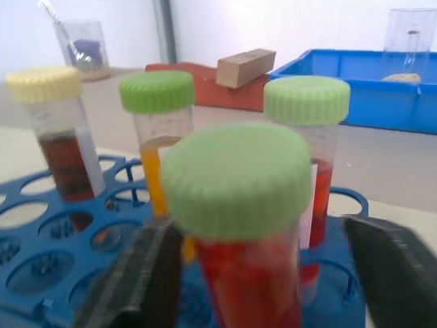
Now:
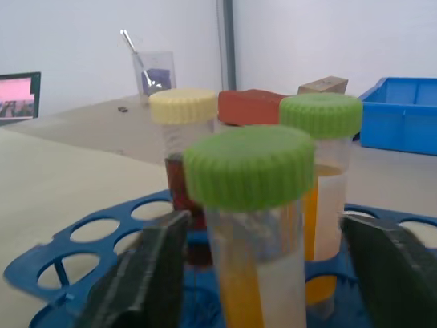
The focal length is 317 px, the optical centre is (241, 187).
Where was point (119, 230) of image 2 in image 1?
[2, 208]
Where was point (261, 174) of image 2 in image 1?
moved
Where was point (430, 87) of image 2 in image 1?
[351, 59]
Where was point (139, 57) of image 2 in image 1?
[62, 27]
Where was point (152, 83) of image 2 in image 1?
[81, 55]
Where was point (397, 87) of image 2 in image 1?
[322, 58]
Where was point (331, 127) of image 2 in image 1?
[164, 102]
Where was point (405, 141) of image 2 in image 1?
hidden
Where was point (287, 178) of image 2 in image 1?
moved
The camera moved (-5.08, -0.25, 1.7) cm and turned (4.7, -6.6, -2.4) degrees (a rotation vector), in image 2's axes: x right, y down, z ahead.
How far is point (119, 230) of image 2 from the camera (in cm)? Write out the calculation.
Same point in image 1: (2, 208)
Lens distortion: too large to triangulate
Estimated depth ≈ 18.6 cm
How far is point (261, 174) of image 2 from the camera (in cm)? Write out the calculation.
Same point in image 1: it moved, so can't triangulate
Estimated depth ≈ 7.4 cm
